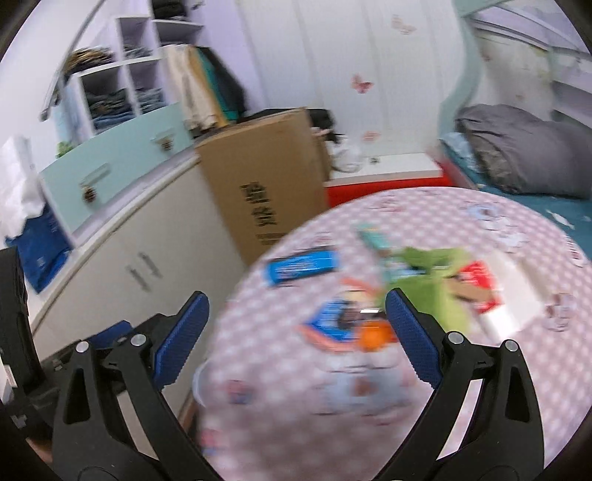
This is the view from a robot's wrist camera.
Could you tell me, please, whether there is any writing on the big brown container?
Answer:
Yes, there are dark characters printed on it.
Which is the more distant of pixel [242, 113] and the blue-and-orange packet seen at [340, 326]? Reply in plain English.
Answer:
In terms of distance to the camera, between pixel [242, 113] and the blue-and-orange packet seen at [340, 326] the larger belongs to pixel [242, 113].
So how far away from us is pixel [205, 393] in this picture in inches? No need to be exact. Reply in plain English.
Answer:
The depth of pixel [205, 393] is 7 in.
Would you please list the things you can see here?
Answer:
I can see a gripper, a cloth-covered table with packets and a green item on it, a cardboard box, cabinets, clothes on shelves, a blue bag and a grey pillow or bedding.
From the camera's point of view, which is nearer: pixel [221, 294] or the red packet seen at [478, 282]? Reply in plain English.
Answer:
Of pixel [221, 294] and the red packet seen at [478, 282], the camera is closer to the red packet seen at [478, 282].
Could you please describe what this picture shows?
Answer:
A gripper with blue pads is in front of a table with a checkered cloth and several colourful items on it, in a room with a cardboard box, cabinets and shelves of clothes.
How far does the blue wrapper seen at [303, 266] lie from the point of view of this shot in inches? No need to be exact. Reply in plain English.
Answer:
Seen from the camera, the blue wrapper seen at [303, 266] lies at a depth of 11 in.
